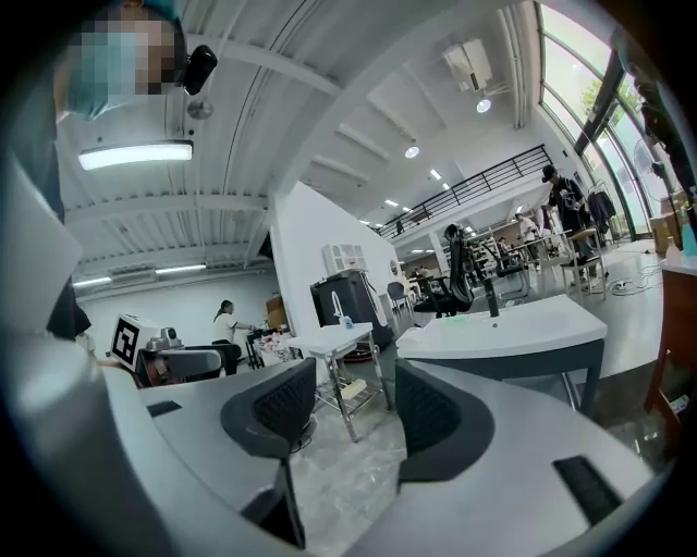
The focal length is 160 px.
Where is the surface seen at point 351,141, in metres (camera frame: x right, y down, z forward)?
(-0.029, -5.225, 5.110)

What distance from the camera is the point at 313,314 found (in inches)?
76.63

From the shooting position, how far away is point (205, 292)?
3498 millimetres

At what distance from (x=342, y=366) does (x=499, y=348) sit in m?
1.28

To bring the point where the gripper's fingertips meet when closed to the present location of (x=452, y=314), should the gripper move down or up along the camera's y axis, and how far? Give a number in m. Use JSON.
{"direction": "down", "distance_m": 0.317}

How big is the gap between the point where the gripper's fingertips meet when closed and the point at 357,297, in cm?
175.4

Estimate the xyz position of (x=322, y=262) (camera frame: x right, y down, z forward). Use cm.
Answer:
(-58.5, -35.0, 325.2)

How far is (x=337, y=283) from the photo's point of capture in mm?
1877

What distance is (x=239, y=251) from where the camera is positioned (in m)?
3.44

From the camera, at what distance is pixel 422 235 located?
627.1cm

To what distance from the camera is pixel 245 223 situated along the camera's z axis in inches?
109.01

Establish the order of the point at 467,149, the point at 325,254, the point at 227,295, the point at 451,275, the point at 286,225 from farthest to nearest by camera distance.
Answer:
the point at 467,149, the point at 227,295, the point at 325,254, the point at 286,225, the point at 451,275

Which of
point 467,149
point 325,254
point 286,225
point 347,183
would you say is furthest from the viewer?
point 347,183

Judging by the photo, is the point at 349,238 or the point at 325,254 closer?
the point at 325,254

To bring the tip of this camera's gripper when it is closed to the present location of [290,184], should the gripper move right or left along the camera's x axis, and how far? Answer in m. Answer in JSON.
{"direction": "left", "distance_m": 0.804}

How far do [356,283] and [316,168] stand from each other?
20.079 ft

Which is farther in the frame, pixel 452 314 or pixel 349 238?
pixel 349 238

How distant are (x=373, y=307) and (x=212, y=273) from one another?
4.45m

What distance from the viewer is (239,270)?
4175 millimetres

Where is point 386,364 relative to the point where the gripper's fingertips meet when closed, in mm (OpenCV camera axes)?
(345, 790, 1396)

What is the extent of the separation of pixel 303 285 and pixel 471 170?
714.8 cm

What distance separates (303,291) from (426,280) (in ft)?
4.54

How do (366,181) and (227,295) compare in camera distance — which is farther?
(366,181)

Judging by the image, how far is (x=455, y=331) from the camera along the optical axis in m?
0.69

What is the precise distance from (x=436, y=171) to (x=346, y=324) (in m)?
7.61

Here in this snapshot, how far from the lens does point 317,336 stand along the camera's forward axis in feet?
4.49

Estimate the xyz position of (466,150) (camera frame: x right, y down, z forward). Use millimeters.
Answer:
(4345, -4919, 4477)
